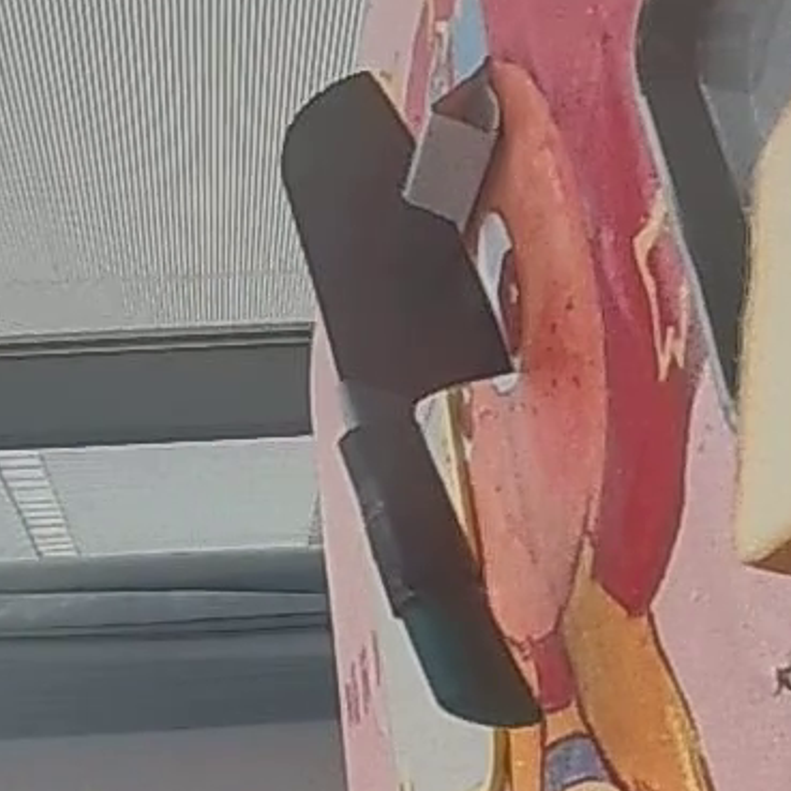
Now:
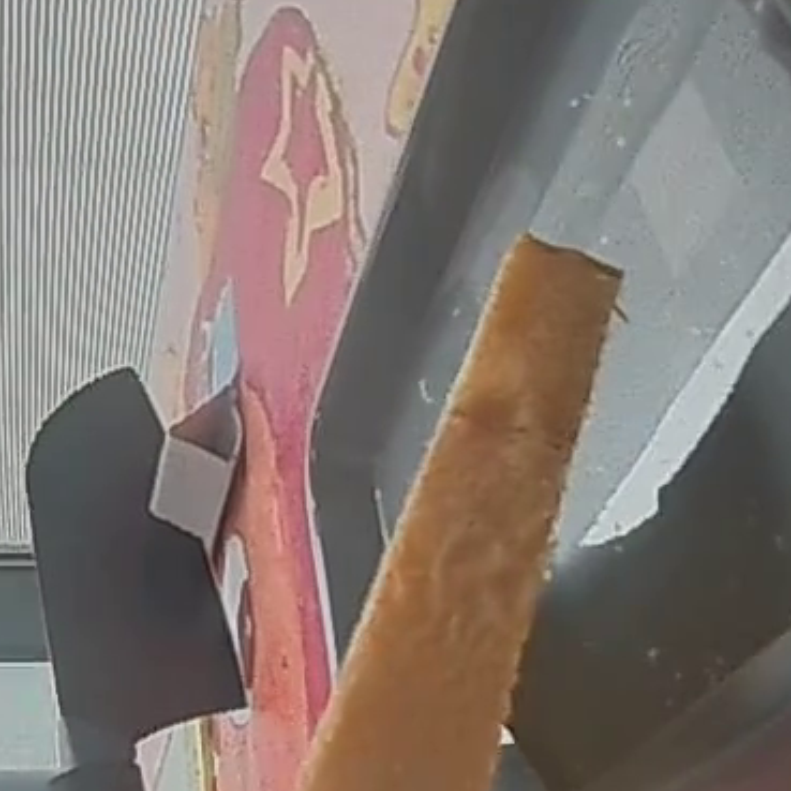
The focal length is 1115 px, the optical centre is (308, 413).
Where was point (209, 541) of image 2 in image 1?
[462, 219]
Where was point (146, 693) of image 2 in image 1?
[417, 360]
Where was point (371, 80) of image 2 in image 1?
out of view
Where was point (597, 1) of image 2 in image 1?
out of view
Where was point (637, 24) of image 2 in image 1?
out of view
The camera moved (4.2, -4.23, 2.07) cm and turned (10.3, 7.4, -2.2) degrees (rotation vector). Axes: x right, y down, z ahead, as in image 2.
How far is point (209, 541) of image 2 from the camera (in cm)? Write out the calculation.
Same point in image 1: (462, 219)
Lens distortion: small
Without the rotation = (462, 219) rotated by (-10.3, -7.4, 2.2) degrees = (319, 426)
Disparity in y = 426 - 541 = -115 px
Pixels from centre = 426 - 413 = 13 px
Depth = (focal length * move down - pixels from centre * move ahead) / disparity = (1115 * (-4.23) - 13 * 2.07) / (-115) = (-4716.45 - 26.91) / (-115) = -4743.36 / (-115) = 41.2 cm
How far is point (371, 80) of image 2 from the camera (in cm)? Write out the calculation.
Same point in image 1: out of view, so can't triangulate
Estimated depth ≈ 24.1 cm
